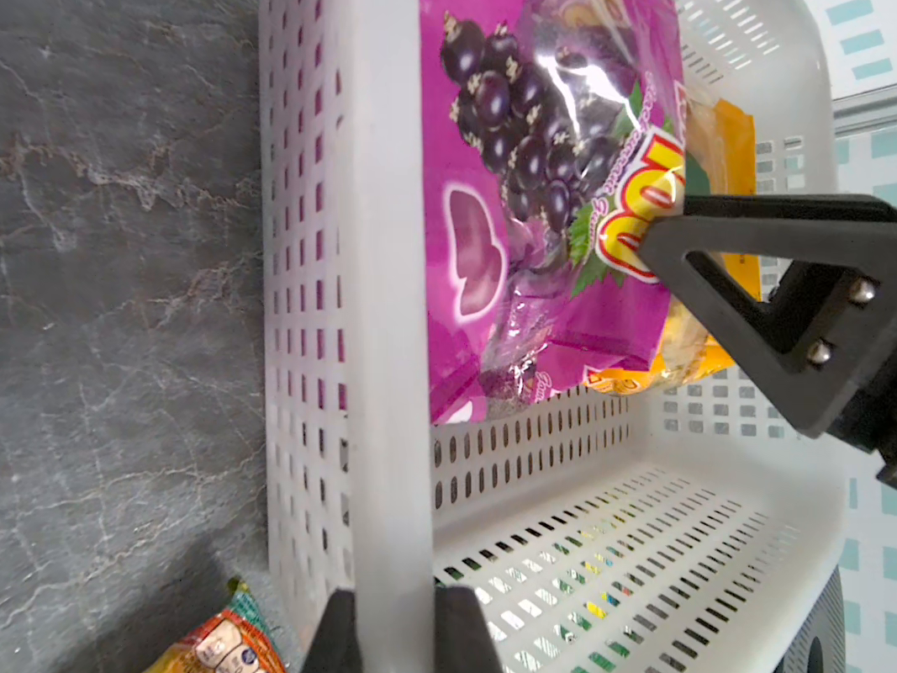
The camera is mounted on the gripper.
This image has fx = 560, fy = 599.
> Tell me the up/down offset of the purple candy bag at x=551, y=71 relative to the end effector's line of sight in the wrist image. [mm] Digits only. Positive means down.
-71
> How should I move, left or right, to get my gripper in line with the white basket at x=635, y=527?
right
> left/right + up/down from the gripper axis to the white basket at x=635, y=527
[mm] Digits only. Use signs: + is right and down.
115, 122
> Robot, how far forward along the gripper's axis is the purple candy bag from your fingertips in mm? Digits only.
111
